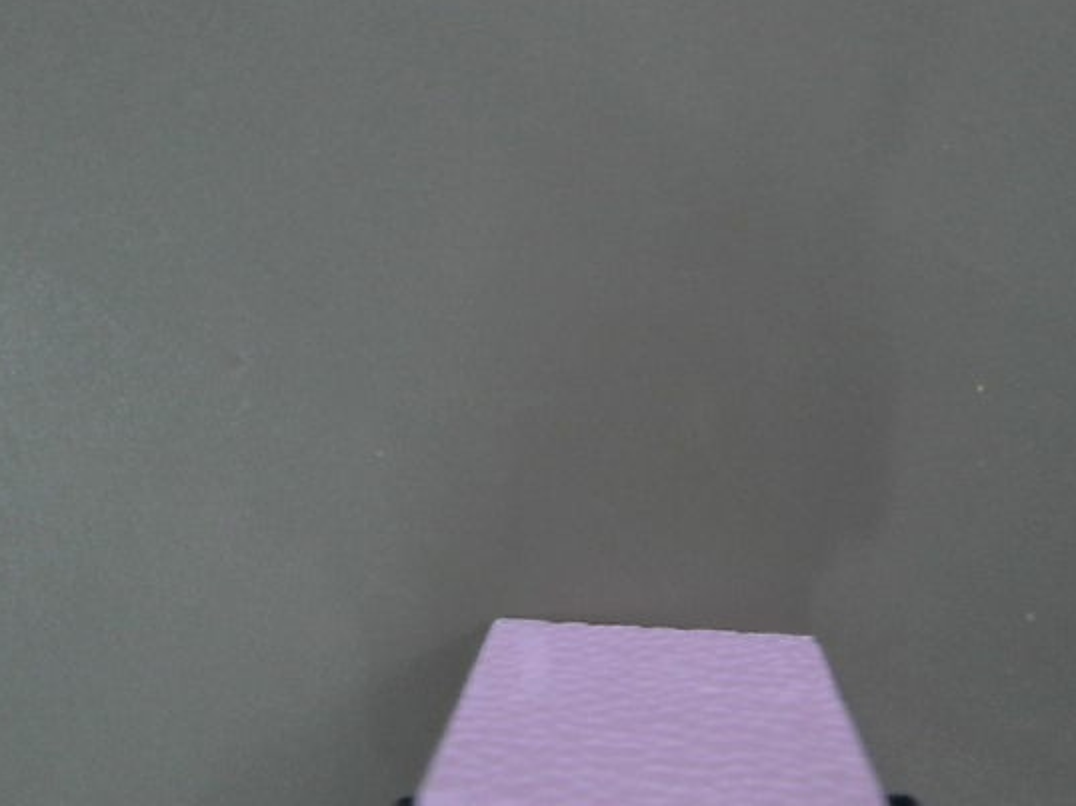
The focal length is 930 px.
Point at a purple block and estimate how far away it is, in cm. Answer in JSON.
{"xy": [577, 715], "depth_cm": 14.3}
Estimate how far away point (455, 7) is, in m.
0.173
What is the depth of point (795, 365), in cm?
17.4
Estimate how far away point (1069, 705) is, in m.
0.176
